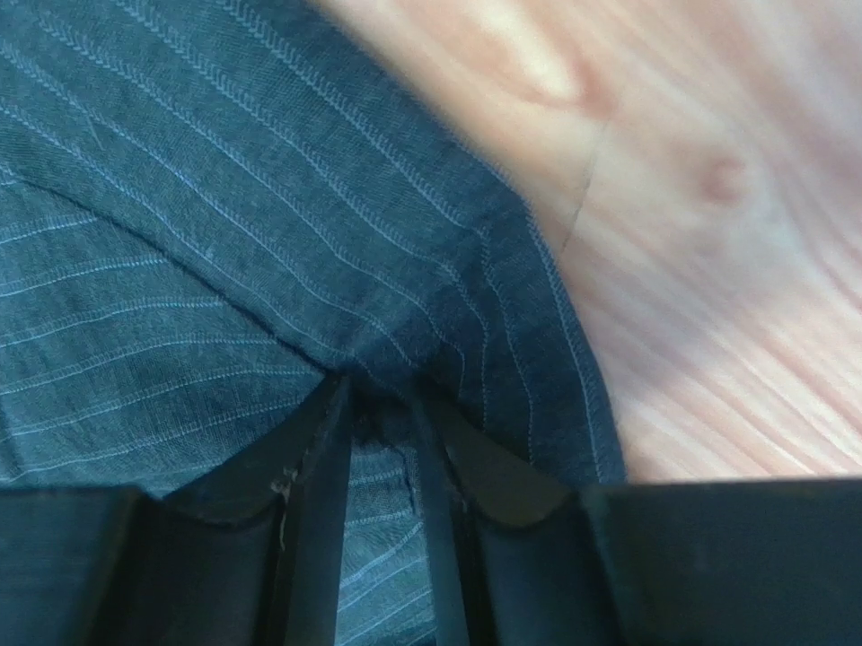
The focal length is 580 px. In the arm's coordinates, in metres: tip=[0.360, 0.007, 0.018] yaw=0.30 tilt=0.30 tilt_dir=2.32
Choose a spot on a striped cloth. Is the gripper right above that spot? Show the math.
Striped cloth: at (160, 218)
Going straight down, the gripper lands at: (387, 387)
Offset right in the picture ≈ -0.050 m
Offset up in the picture ≈ 0.045 m
Picture right, in the arm's axes = (cos(yaw), sin(yaw)) = (cos(0.30), sin(0.30)) = (0.955, 0.296)
Picture up, in the arm's axes = (-sin(yaw), cos(yaw)) = (-0.296, 0.955)
Move = offset right * picture right + offset up * picture up = -0.050 * (0.955, 0.296) + 0.045 * (-0.296, 0.955) = (-0.061, 0.028) m
Target = tip + move = (0.360, 0.007) + (-0.061, 0.028) = (0.299, 0.035) m
Distance to move = sqrt((-0.061)^2 + 0.028^2) = 0.067 m
Lined up (within 0.02 m)? 0.067 >= 0.02, so no
